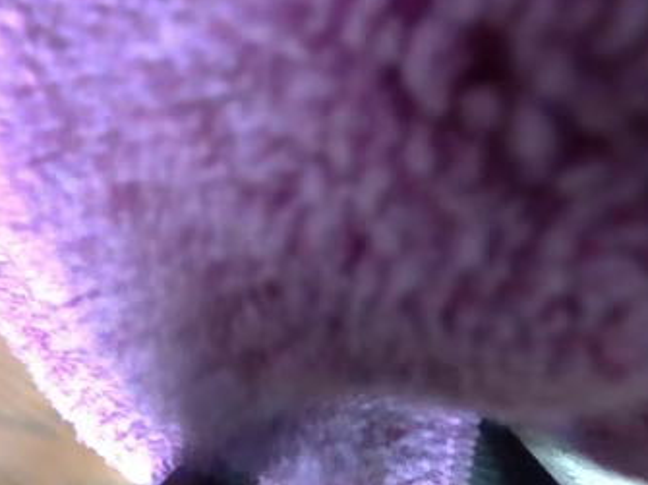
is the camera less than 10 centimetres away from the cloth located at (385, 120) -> yep
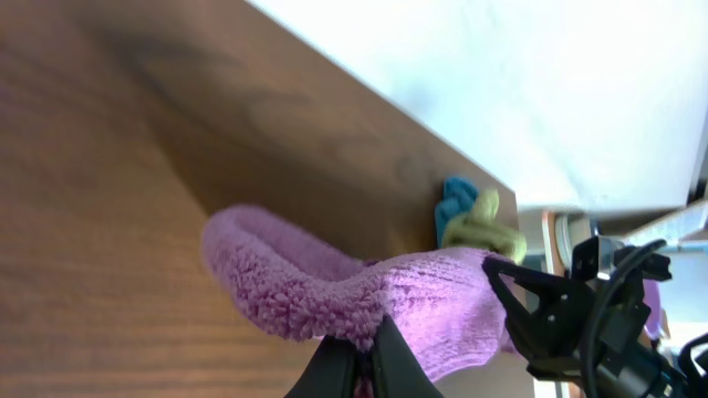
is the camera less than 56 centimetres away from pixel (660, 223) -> nope
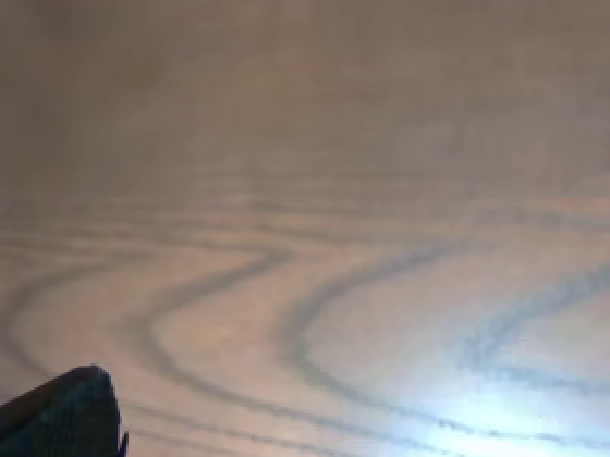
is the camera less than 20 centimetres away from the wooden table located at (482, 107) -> nope
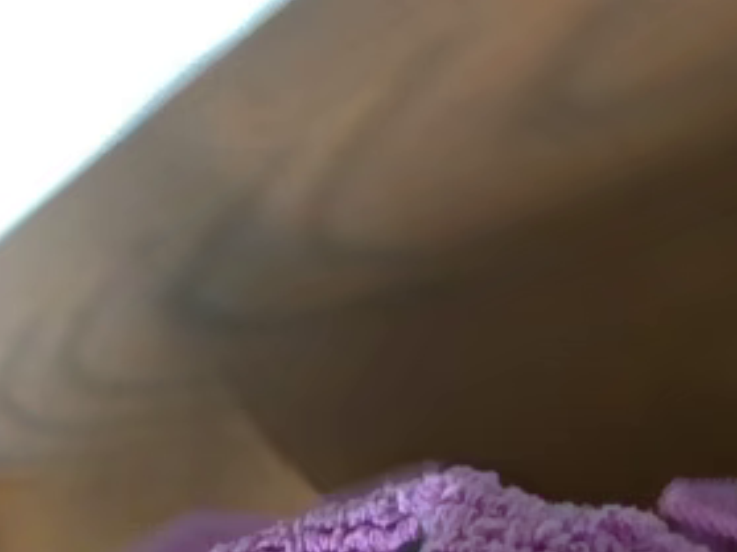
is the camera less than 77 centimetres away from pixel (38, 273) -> yep
